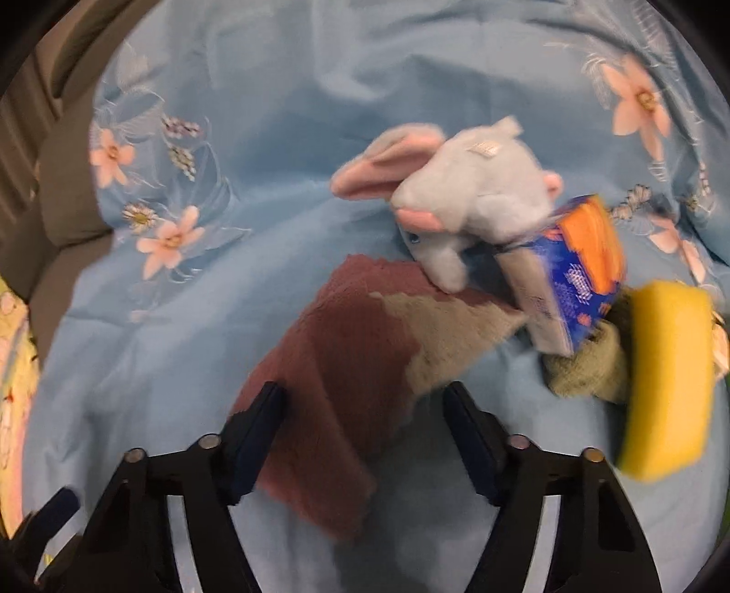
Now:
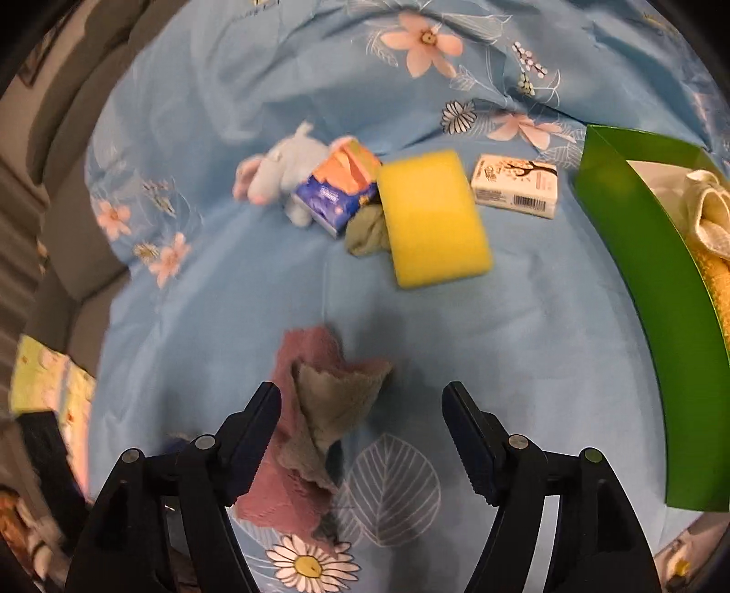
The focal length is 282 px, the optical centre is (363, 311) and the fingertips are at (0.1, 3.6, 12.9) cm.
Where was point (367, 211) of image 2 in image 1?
[609, 334]
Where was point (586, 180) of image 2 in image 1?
out of view
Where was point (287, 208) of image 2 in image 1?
[424, 243]
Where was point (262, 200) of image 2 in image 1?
[430, 221]
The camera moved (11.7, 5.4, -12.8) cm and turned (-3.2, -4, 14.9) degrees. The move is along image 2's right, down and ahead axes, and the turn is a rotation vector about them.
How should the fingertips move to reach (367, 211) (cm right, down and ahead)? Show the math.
In image 1: (609, 334)
Lens distortion: too large to triangulate
Estimated depth ≈ 21.5 cm
Right of the camera ≈ 0.4 cm
Down from the camera ≈ -8.0 cm
Offset = (right, down, depth) − fingertips = (0.4, -8.0, 21.5) − (0.1, 3.6, 12.9) = (0.3, -11.6, 8.6) cm
Would closing now pinch that exact spot? no
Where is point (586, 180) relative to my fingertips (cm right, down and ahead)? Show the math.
In image 1: out of view, so can't triangulate
Estimated depth ≈ 15.8 cm
Right of the camera ≈ 18.3 cm
Down from the camera ≈ -10.8 cm
Offset = (right, down, depth) − fingertips = (18.3, -10.8, 15.8) − (0.1, 3.6, 12.9) = (18.2, -14.4, 2.9) cm
Would closing now pinch that exact spot? no
